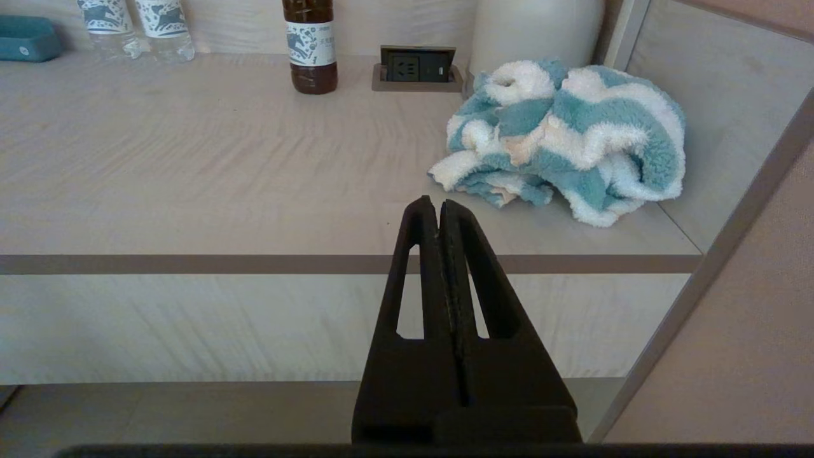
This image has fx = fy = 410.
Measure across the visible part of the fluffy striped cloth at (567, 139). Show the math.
Real size ≈ 19.9 cm
Edge pixels: (452, 117), (684, 163)
Apparent size = √((684 - 452)² + (163 - 117)²) = 237 px
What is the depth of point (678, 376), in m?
0.38
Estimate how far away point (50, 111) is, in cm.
48.8
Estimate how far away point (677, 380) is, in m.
0.38
